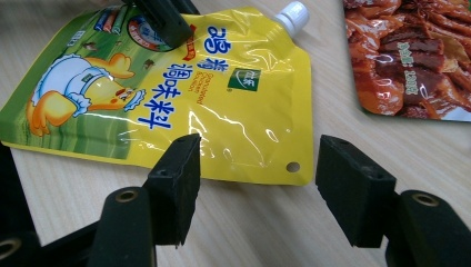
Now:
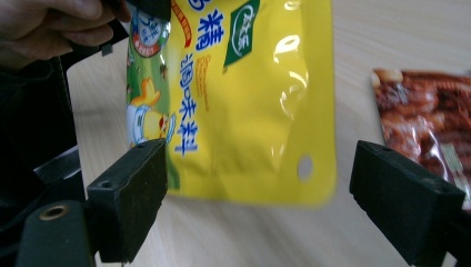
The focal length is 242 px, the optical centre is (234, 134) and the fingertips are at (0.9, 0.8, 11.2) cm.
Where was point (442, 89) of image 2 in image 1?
out of view
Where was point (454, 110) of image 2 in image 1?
[414, 12]
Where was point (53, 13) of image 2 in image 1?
out of view
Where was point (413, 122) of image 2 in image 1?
[375, 22]
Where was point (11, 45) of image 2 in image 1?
out of view
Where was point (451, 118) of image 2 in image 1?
[410, 19]
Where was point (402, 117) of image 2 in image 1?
[365, 18]
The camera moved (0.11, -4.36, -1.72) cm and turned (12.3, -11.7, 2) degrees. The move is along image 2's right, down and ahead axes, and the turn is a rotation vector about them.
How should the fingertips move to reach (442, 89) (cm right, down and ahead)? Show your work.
Match in image 1: out of view, so can't triangulate
Estimated depth ≈ 20.5 cm
Right of the camera ≈ 17.8 cm
Down from the camera ≈ -3.8 cm
From the fingertips = (right, down, depth) − fingertips = (17.8, -3.8, 20.5) − (0.9, 0.8, 11.2) = (16.9, -4.6, 9.3) cm
Between the fingers? no
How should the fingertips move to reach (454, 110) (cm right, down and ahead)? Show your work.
Match in image 1: (414, 12)
Lens distortion: small
Without the rotation = (414, 12) rotated by (-12.3, 11.7, -2) degrees = (478, 48)
Disparity in y = 48 − 110 = -62 px
Pixels from centre = 48 − 134 = -86 px
Depth = (focal length × move down − pixels from centre × move ahead) ÷ disparity = (242 × (-4.36) − (-86) × (-1.72)) ÷ (-62) = (-1055.12 − 147.92) ÷ (-62) = -1203.04 ÷ (-62) = 19.4 cm
Right of the camera ≈ 17.9 cm
Down from the camera ≈ -1.9 cm
From the fingertips = (right, down, depth) − fingertips = (17.9, -1.9, 19.4) − (0.9, 0.8, 11.2) = (17.0, -2.7, 8.2) cm
Between the fingers? no
